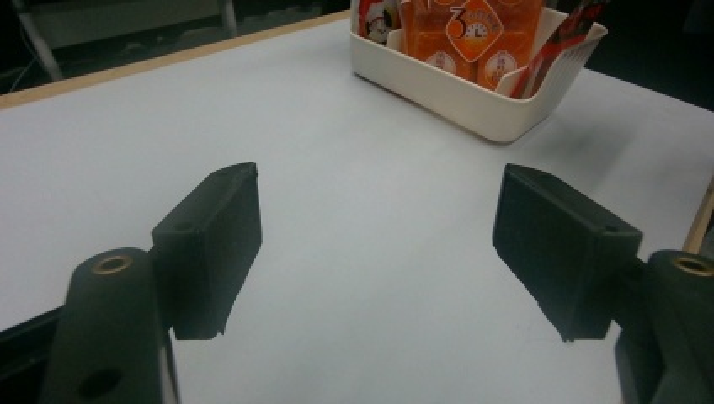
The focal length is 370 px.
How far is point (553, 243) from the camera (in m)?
0.084
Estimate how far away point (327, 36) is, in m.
0.534
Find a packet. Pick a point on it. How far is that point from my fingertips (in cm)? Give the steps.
Where the fingertips would meet: at (372, 186), depth ≈ 10.8 cm
Packet: at (467, 36), depth ≈ 36.7 cm
Forward = object depth - fingertip depth = 36.7 - 10.8 = 25.9 cm
Right of the fingertips ≈ 10.7 cm
Down from the fingertips ≈ -16.3 cm
Distance = √(forward² + right² + down²) = √(25.9² + 10.7² + (-16.3)²) = 32.4 cm
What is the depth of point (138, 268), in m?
0.068
